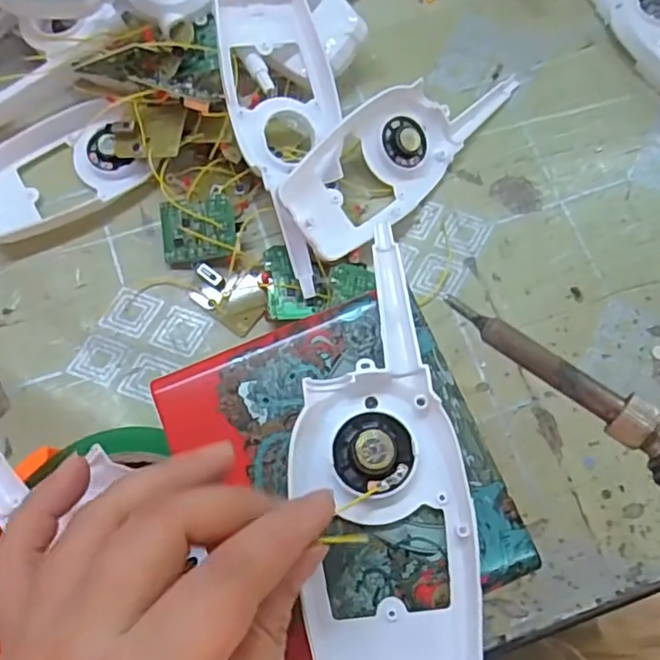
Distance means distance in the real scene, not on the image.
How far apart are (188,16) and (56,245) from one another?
0.15 m

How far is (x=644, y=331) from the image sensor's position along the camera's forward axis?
0.33 m

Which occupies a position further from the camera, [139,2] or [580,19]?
[580,19]

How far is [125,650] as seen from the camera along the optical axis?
0.14 metres

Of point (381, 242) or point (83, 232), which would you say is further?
point (83, 232)

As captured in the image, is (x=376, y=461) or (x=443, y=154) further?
(x=443, y=154)

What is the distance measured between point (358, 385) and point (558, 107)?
0.24m

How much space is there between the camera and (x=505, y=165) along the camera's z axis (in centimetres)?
35.6

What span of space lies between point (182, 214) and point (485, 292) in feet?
0.56

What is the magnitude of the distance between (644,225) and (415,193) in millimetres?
130

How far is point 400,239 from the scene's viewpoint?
34.5 cm

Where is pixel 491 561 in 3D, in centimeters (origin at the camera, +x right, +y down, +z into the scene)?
(5.6, 8.1, 20.9)

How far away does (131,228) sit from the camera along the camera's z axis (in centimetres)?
34.8

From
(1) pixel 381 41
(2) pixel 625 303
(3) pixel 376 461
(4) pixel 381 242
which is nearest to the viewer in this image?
(3) pixel 376 461

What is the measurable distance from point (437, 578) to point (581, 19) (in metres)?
0.35

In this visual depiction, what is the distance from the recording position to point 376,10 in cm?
38.8

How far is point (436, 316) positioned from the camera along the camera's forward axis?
0.33 metres

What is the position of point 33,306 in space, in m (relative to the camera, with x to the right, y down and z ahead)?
(-0.163, -0.013, 0.337)

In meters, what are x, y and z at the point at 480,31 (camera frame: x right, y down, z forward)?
(0.094, -0.186, 0.386)

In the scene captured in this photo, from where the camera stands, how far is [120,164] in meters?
0.35

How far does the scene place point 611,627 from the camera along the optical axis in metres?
0.38

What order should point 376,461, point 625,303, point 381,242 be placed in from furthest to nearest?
point 625,303 > point 381,242 > point 376,461

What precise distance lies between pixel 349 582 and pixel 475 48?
324mm
